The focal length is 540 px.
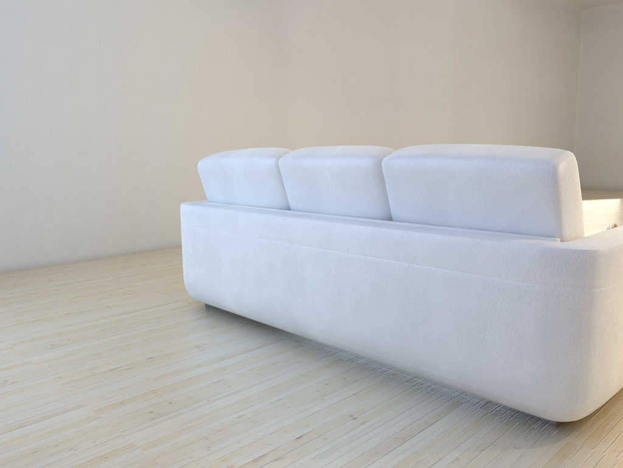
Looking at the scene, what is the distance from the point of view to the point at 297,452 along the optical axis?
152cm

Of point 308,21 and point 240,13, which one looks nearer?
point 240,13

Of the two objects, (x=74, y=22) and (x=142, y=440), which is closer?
(x=142, y=440)

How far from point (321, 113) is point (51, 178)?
2.98 m

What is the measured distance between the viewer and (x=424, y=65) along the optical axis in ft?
23.9

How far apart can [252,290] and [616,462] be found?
60.6 inches

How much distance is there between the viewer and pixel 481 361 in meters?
1.68

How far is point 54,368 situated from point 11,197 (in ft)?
7.35

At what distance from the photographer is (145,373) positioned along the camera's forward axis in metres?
2.08

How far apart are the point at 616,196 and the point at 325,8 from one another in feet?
21.4

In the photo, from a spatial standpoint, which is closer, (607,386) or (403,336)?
(607,386)

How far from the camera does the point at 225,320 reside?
273 cm

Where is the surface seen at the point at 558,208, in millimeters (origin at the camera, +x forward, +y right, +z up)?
(1568, 717, 73)

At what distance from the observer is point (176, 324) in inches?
105

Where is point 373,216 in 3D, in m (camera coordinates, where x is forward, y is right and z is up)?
(2.09, 0.24, 0.07)

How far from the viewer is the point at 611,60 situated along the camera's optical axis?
10583mm

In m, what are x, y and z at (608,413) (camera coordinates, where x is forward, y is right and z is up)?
(1.73, 0.95, -0.57)

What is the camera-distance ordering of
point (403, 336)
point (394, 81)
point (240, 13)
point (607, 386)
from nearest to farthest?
point (607, 386) → point (403, 336) → point (240, 13) → point (394, 81)

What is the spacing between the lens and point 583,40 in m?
10.9

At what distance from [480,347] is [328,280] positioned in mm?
662

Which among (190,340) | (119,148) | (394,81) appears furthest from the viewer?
(394,81)

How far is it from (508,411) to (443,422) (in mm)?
236

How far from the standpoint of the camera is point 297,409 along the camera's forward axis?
5.82 feet
